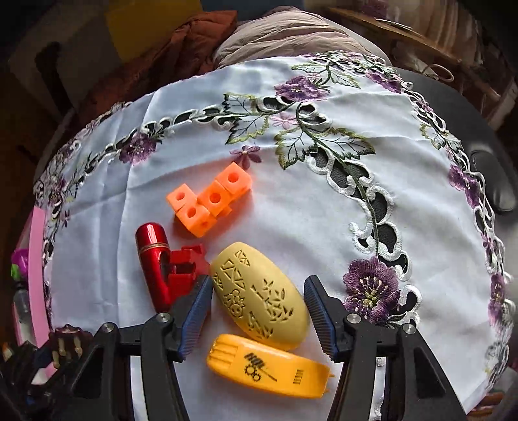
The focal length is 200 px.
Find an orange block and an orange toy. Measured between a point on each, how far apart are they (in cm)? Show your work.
Orange block: pixel (214, 198), depth ≈ 14.1 cm
Orange toy: pixel (197, 212), depth ≈ 13.5 cm
Difference in the image plane ≈ 1.6 cm
Depth difference = 14.1 - 13.5 = 0.6 cm
Straight-line distance = √(difference in the image plane² + depth difference²) = √(1.6² + 0.6²) = 1.7 cm
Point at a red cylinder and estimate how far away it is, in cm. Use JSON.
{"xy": [150, 235], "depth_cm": 13.2}
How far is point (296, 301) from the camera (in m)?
0.102
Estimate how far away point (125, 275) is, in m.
0.145
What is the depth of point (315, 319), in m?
0.092
